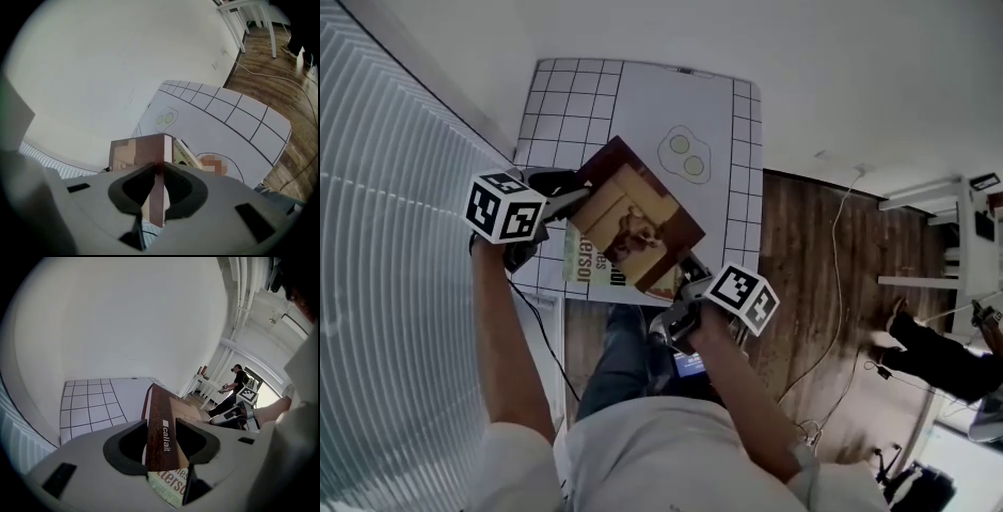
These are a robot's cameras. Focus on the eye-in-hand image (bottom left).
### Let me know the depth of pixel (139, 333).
Approx. 36.4 centimetres

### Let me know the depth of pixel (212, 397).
Approx. 233.5 centimetres

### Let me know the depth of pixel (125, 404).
Approx. 30.0 centimetres

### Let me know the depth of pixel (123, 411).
Approx. 26.4 centimetres

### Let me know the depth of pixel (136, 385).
Approx. 45.2 centimetres

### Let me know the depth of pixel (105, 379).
Approx. 37.1 centimetres

